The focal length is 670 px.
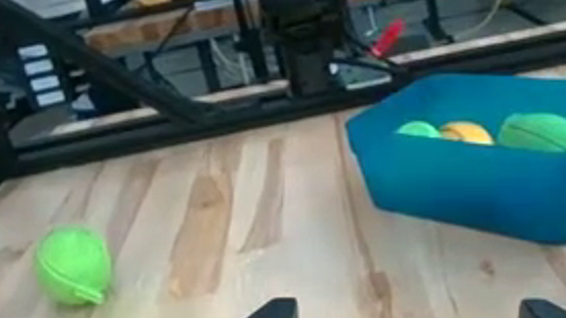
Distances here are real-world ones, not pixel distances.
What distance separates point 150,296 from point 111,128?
39.4 centimetres

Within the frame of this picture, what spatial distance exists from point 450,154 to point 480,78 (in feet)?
0.43

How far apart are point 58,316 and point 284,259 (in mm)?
157

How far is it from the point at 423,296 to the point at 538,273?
7.0 cm

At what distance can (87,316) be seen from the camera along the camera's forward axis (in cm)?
45.7

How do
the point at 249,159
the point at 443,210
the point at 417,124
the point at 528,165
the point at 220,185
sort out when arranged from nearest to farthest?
the point at 528,165 → the point at 443,210 → the point at 417,124 → the point at 220,185 → the point at 249,159

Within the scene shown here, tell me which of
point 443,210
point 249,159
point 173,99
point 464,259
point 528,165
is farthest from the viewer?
point 173,99

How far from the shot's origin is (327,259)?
0.45m

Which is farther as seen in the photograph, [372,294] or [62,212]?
[62,212]

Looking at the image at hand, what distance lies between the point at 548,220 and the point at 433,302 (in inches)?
3.55

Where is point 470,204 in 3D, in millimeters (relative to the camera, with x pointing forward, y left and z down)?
(431, -125, 30)

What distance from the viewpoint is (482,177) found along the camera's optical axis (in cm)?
41.3

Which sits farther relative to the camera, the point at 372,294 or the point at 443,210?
the point at 443,210

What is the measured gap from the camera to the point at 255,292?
0.44 m

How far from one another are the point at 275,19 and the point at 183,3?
120.4cm

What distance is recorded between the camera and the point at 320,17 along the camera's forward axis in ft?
2.34

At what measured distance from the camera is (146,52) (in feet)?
5.97

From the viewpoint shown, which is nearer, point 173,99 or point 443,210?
point 443,210

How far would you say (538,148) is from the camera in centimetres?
41.5

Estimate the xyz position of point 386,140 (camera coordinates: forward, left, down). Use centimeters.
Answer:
(46.0, -7.3, -1.2)

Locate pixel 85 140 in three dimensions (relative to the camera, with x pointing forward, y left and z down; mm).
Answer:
(805, 224, -19)

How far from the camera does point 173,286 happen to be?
46.8 centimetres

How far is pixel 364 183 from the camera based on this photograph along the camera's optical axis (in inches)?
21.77
